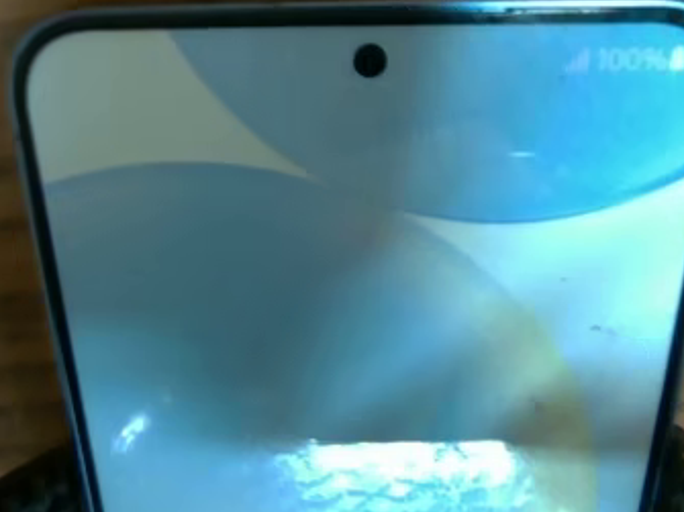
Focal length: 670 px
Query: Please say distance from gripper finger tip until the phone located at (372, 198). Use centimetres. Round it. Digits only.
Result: 5
